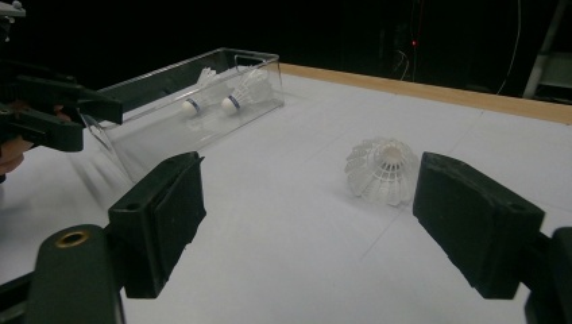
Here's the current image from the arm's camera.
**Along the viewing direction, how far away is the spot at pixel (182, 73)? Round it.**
47 cm

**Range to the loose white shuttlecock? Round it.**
27 cm

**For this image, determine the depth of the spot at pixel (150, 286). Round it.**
7 cm

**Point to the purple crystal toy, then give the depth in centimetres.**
I can't tell, because I don't see any purple crystal toy.

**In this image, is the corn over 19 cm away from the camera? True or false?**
I can't see the corn here.

